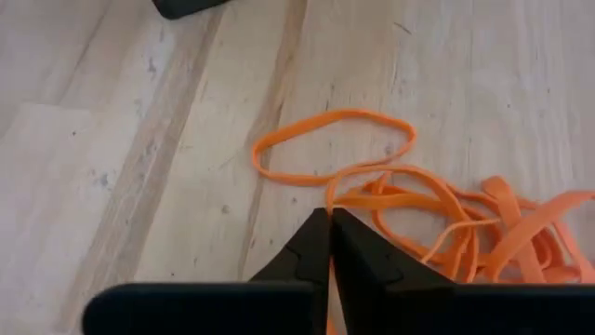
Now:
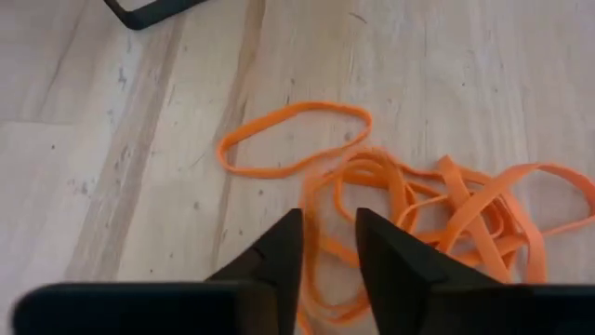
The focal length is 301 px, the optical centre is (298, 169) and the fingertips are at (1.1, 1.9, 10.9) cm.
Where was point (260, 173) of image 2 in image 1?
[295, 180]
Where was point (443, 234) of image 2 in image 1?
[492, 260]
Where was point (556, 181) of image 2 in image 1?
out of view
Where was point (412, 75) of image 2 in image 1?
[456, 92]
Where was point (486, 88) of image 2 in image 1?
[532, 112]
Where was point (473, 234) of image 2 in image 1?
[520, 263]
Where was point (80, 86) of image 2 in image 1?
[107, 72]
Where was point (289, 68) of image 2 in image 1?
[329, 73]
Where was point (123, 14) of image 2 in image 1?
[159, 1]
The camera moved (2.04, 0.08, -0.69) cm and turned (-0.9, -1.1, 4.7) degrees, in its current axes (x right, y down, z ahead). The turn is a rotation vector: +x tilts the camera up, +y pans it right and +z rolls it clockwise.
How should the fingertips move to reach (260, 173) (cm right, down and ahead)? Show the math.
Match in image 1: (295, 180)
Lens distortion: small
Without the rotation = (295, 180) rotated by (0.9, 1.1, -4.7) degrees = (301, 175)
Shift in x = 301 - 260 = 41 px
Pixels from centre = 301 - 298 = 3 px
Depth = (focal length * move right - pixels from centre * move ahead) / shift = (301 * 2.04 - 3 * (-0.69)) / 41 = (614.04 - (-2.07)) / 41 = 616.11 / 41 = 15.0 cm
Right of the camera = (x - centre x) * depth / focal length = (260 - 298) * 15.0 / 301 = -1.9 cm
Down from the camera = (y - centre y) * depth / focal length = (173 - 169) * 15.0 / 301 = 0.2 cm
From the fingertips = (right, down, depth) - fingertips = (-1.9, 0.2, 15.0) - (1.1, 1.9, 10.9) = (-3.0, -1.7, 4.1) cm
Would the fingertips close on that exact spot? no
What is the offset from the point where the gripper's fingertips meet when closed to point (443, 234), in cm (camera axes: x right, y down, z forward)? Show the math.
Match in image 1: (492, 260)
Lens distortion: small
Without the rotation = (492, 260) rotated by (0.9, 1.1, -4.7) degrees = (506, 239)
Shift in x = 506 - 443 = 63 px
Pixels from centre = 506 - 298 = 208 px
Depth = (focal length * move right - pixels from centre * move ahead) / shift = (301 * 2.04 - 208 * (-0.69)) / 63 = (614.04 - (-143.52)) / 63 = 757.56 / 63 = 12.0 cm
Right of the camera = (x - centre x) * depth / focal length = (443 - 298) * 12.0 / 301 = 5.8 cm
Down from the camera = (y - centre y) * depth / focal length = (234 - 169) * 12.0 / 301 = 2.6 cm
From the fingertips = (right, down, depth) - fingertips = (5.8, 2.6, 12.0) - (1.1, 1.9, 10.9) = (4.7, 0.7, 1.1) cm
Would the fingertips close on that exact spot? maybe
